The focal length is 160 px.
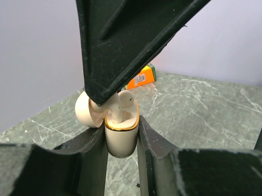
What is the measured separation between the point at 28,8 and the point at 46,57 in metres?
0.176

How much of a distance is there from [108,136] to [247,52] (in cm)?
64.0

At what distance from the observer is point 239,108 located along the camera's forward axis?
47.0 cm

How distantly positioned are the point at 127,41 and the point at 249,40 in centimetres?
62.8

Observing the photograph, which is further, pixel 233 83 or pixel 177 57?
pixel 177 57

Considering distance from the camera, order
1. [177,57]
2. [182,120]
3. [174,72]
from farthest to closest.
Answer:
1. [174,72]
2. [177,57]
3. [182,120]

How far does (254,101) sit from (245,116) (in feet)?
0.282

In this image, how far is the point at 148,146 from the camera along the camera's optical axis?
78mm

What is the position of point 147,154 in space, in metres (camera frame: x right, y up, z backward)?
(0.006, -0.023, -0.065)

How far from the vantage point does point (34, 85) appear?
64.8cm

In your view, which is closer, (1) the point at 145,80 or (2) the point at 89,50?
(2) the point at 89,50

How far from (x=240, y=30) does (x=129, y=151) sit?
0.622 metres

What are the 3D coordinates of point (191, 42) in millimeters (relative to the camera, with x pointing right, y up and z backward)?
(250, 232, -671)

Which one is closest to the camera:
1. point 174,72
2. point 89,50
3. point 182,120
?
point 89,50

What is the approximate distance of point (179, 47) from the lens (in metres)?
0.719

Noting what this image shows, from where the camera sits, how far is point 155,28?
0.070m

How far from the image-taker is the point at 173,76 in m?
0.731

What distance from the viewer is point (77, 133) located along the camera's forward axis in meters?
0.512

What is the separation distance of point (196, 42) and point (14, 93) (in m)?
0.739

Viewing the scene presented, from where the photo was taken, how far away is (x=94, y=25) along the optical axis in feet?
0.254

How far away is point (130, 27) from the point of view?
0.073m

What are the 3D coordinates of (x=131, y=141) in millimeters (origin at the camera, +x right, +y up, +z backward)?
(0, -28, -106)

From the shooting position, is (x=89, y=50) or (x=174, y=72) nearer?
(x=89, y=50)
